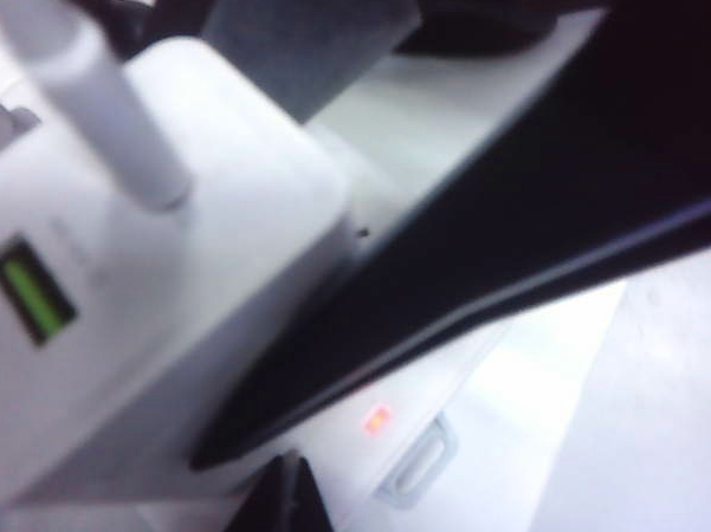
The charger @ column 133, row 297 is located 5.4 cm from the end effector's fingertips.
Seen from the wrist camera, the socket @ column 420, row 464 is offset from the fingertips by 2.8 cm to the right.
In the gripper's forward direction, the gap from the tips to the socket @ column 420, row 464 measures 2.7 cm.
The red light @ column 376, row 419 sits 3.6 cm from the gripper's fingertips.
